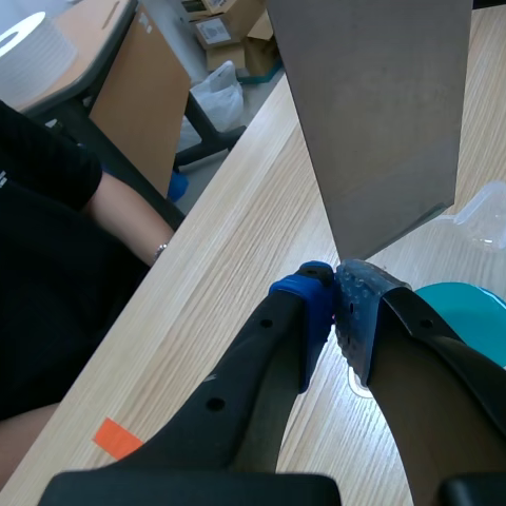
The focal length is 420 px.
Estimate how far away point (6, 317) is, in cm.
46.3
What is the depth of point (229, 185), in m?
0.452
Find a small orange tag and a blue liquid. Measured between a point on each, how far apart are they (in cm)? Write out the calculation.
Small orange tag: pixel (114, 438), depth ≈ 32.4 cm
Blue liquid: pixel (480, 316), depth ≈ 23.7 cm
Difference across the image ≈ 27.2 cm
Depth difference = 32.4 − 23.7 = 8.7 cm
Total distance = √(difference across the image² + depth difference²) = √(27.2² + 8.7²) = 28.6 cm
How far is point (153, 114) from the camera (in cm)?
126.0
